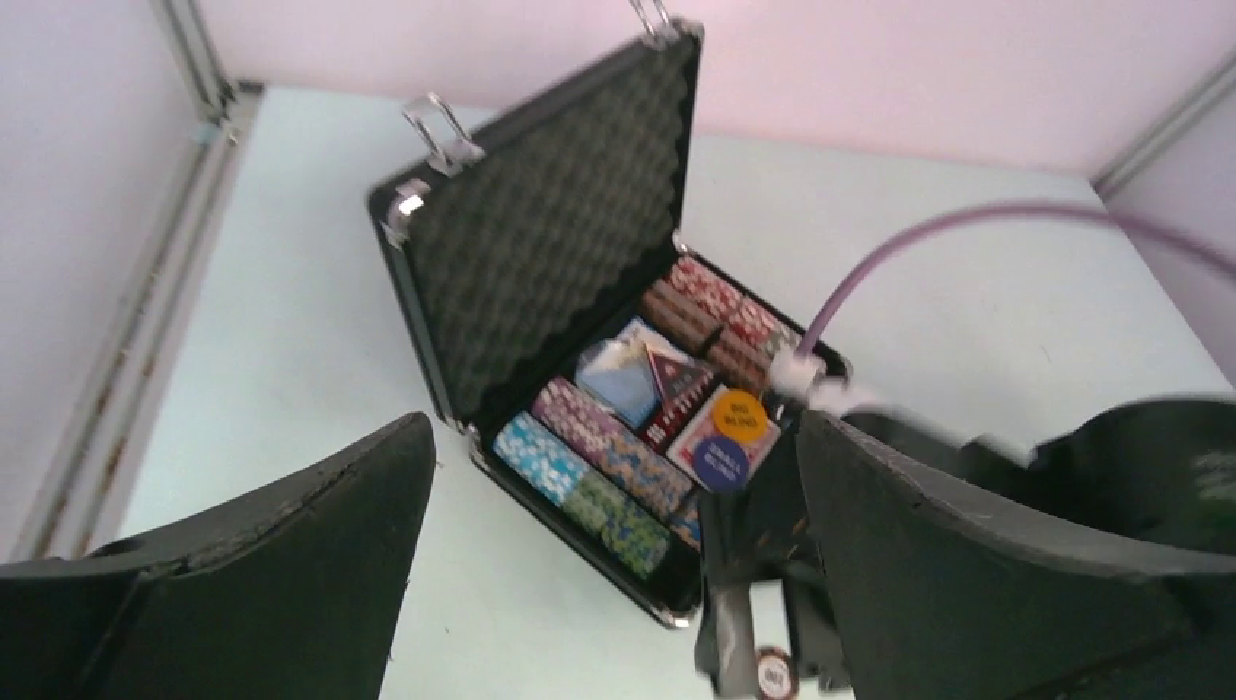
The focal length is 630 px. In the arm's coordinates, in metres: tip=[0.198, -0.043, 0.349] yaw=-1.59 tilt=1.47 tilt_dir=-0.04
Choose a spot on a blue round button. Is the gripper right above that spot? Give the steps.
Blue round button: at (719, 460)
Where the gripper would land: (524, 650)
Error right in the picture ≈ 0.144 m
Error up in the picture ≈ 0.141 m
Picture right, in the arm's axes = (cos(yaw), sin(yaw)) = (cos(-1.59), sin(-1.59)) = (-0.019, -1.000)
Picture up, in the arm's axes = (-sin(yaw), cos(yaw)) = (1.000, -0.019)
Move = error right × picture right + error up × picture up = 0.144 × (-0.019, -1.000) + 0.141 × (1.000, -0.019) = (0.138, -0.147) m
Target = tip + move = (0.198, -0.043) + (0.138, -0.147) = (0.336, -0.190) m
Length of the move = √(0.138² + (-0.147)²) = 0.202 m
Lined up (within 0.02 m)? 0.202 ≥ 0.02, so no
